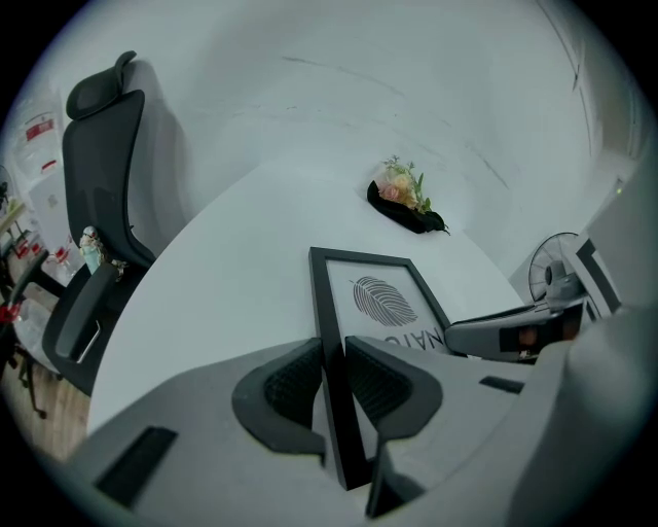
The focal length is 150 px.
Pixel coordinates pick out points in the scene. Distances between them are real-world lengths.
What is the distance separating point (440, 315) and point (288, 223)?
0.236m

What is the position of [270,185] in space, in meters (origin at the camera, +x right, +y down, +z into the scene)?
(-0.129, -0.167, 0.307)

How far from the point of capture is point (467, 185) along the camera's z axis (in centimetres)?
46.5

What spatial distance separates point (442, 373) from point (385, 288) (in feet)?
0.385

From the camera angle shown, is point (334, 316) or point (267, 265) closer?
point (334, 316)

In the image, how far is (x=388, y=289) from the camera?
16.6 centimetres

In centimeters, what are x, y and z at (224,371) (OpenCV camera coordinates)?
(-4.9, 5.1, 5.5)

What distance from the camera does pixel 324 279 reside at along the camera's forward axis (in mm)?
153

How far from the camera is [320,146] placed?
38.0 cm

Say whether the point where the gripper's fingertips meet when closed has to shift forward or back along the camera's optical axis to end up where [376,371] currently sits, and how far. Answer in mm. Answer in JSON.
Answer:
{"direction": "back", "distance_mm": 39}

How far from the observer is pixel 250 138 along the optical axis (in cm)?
34.0

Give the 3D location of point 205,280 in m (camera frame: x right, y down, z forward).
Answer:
(-0.116, 0.017, 0.121)

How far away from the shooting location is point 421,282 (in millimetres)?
187

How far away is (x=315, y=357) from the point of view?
9.3 centimetres

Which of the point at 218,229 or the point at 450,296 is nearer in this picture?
the point at 218,229

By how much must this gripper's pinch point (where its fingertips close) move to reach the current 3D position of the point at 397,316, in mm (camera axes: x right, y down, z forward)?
(61, 2, 37)

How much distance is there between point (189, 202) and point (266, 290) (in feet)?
1.958

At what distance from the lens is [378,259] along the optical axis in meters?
0.198

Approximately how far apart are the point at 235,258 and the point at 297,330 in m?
0.099

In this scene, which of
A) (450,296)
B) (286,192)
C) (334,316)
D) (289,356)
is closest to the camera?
(289,356)

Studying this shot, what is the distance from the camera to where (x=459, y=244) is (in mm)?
441

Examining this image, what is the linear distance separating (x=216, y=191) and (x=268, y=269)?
0.489 m

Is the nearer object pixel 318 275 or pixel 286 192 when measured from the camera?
pixel 318 275

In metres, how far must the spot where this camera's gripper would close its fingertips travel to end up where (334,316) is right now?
0.023

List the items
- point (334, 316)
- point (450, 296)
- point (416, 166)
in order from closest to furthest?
point (334, 316)
point (450, 296)
point (416, 166)

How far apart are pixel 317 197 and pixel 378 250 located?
185 millimetres

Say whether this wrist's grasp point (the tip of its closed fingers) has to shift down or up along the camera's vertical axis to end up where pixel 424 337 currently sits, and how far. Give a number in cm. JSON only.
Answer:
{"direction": "down", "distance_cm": 2.5}
